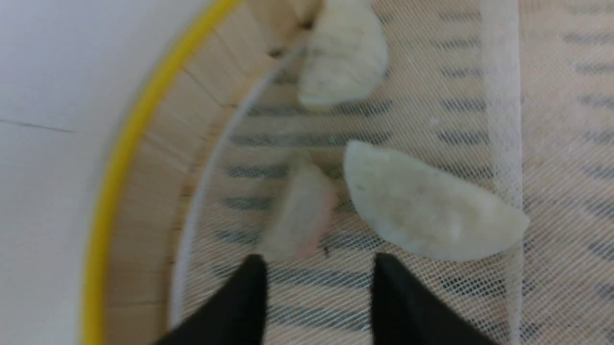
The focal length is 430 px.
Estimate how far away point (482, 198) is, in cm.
16.2
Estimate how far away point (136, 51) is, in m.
0.15
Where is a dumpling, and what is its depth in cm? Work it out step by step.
Position in the image: (435, 214)
Edges: (345, 175), (507, 248)
Size in pixels = sqrt((507 - 345)**2 + (248 - 175)**2) = 178 px
True size ~ 6.6 cm
Distance from the camera = focal length * true size / size in pixels = 430 * 6.6 / 178 = 15.9 cm
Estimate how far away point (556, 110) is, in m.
0.17
